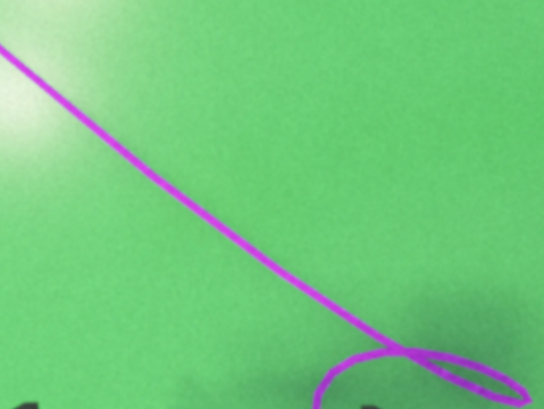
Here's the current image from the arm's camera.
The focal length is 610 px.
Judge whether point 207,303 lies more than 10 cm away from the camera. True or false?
True

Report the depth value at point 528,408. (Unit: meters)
Point 528,408 sits 0.274 m from the camera.

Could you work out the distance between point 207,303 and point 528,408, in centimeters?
In the real scene, point 207,303 and point 528,408 are separated by 14.3 cm, point to point.

